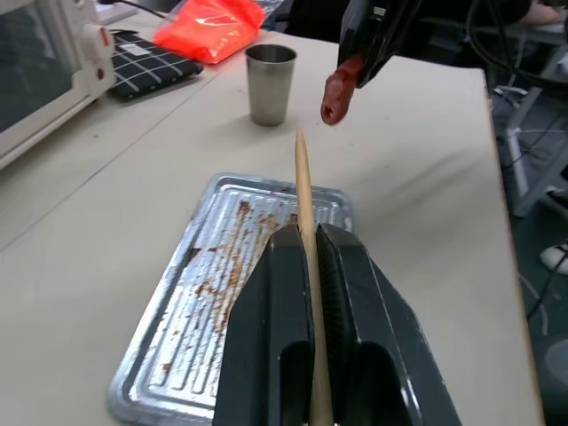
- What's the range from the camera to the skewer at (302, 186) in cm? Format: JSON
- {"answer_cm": 12}
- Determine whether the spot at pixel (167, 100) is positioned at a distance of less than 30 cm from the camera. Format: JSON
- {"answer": false}
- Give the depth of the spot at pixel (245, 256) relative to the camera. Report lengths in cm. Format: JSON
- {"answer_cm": 28}
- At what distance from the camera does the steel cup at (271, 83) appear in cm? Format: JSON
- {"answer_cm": 41}
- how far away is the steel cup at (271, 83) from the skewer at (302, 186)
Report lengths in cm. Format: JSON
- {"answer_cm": 33}
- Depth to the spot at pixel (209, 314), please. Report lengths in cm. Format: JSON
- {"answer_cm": 24}
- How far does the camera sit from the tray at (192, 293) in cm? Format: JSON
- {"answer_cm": 25}
